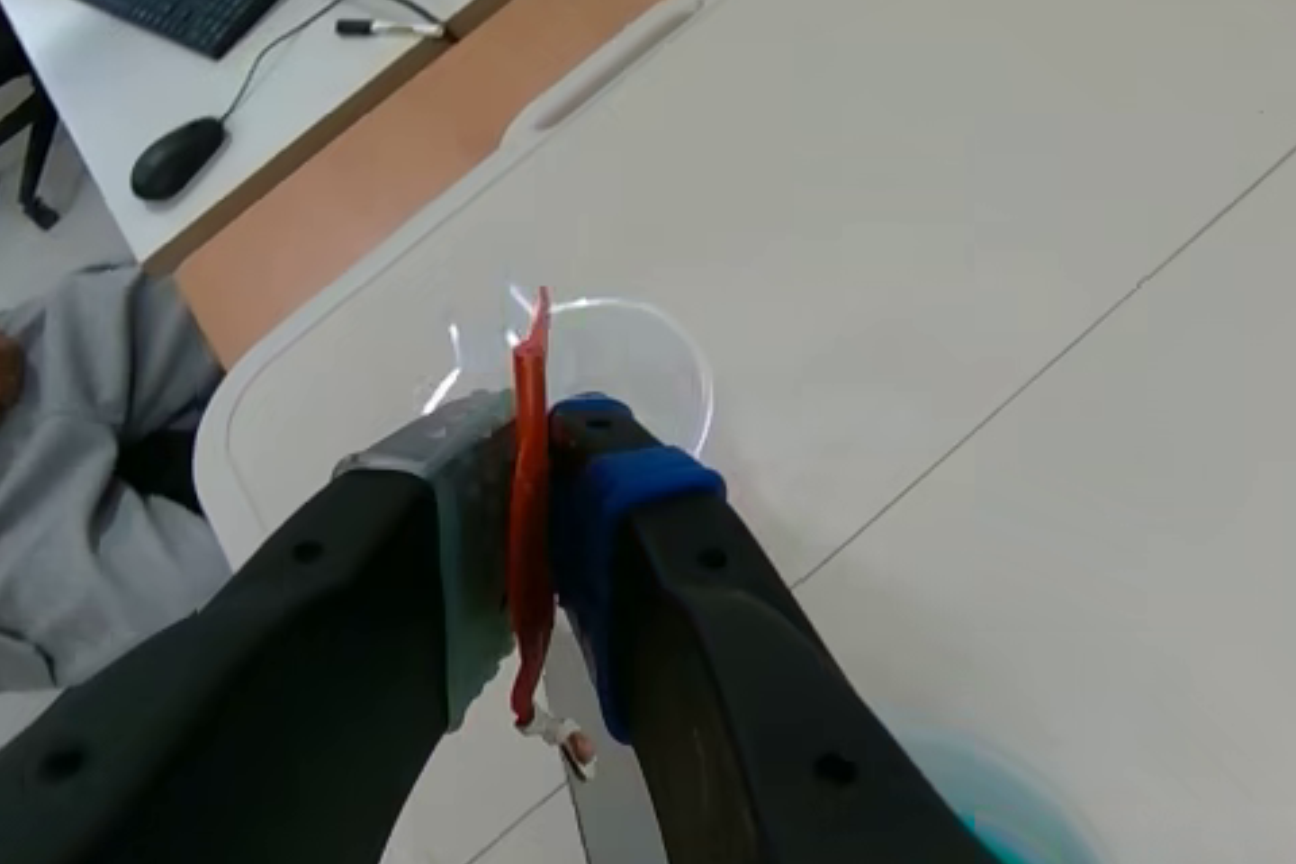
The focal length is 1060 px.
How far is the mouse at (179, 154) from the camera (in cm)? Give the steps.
Real span ≈ 10.2 cm
Edges: (139, 195), (215, 119)
Span in pixels = √((215 − 139)² + (195 − 119)²) = 107 px
Distance from the camera = focal length × real span ÷ span in pixels = 1060 × 10.2 ÷ 107 = 101.0 cm
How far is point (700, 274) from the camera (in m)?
0.42
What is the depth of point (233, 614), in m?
0.08
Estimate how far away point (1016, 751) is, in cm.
28.9
